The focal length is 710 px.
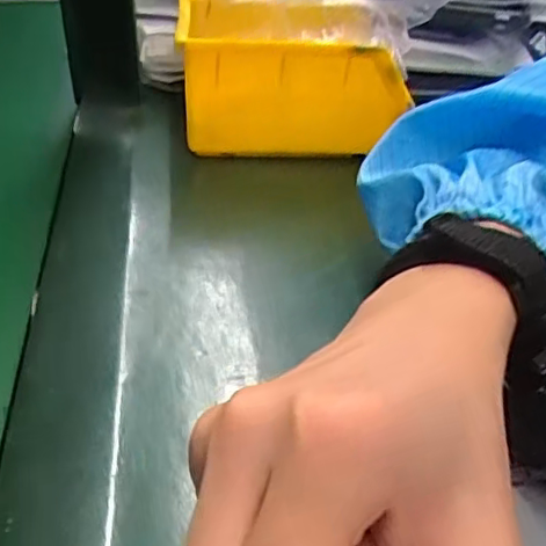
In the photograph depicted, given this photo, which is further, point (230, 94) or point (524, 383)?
point (230, 94)

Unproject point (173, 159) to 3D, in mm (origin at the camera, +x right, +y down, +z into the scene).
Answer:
(-60, -68, 431)

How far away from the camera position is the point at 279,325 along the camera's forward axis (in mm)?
315

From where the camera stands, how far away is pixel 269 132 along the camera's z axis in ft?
1.415

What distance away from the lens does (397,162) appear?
13.33 inches

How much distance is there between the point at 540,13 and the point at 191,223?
29.9 centimetres

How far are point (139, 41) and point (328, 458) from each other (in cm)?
39.1

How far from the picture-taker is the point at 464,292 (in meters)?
0.238

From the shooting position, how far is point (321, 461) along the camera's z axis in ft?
0.518

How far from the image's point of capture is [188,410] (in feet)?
0.887

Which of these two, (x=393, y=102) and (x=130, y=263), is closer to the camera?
(x=130, y=263)

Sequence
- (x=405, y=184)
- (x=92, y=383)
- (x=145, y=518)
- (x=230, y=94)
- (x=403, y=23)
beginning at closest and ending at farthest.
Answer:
(x=145, y=518) → (x=92, y=383) → (x=405, y=184) → (x=230, y=94) → (x=403, y=23)

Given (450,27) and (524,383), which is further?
(450,27)

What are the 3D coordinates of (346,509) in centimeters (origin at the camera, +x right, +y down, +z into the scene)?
(1.6, 5.2, 15.7)

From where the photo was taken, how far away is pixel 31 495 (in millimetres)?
230

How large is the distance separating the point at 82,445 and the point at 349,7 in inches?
12.61

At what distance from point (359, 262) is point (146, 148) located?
0.527 ft

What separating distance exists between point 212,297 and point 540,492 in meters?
0.158

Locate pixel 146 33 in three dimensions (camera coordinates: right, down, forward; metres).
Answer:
(-0.084, -0.159, 0.478)

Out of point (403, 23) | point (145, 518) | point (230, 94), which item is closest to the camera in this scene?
point (145, 518)

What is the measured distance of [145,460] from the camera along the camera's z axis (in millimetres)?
247

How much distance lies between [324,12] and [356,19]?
2.1 cm

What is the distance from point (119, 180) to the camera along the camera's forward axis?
1.311 ft
